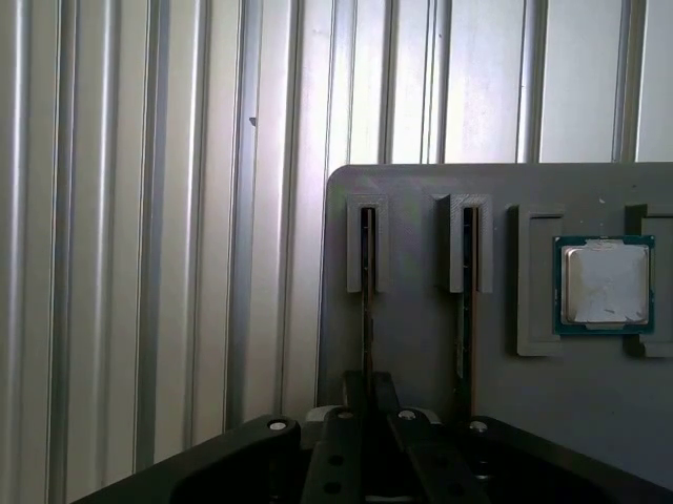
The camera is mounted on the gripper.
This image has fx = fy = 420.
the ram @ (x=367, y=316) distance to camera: 6 inches
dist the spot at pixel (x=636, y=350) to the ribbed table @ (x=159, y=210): 8 inches
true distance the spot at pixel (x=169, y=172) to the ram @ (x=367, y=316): 4 inches
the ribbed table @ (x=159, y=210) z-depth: 7 inches
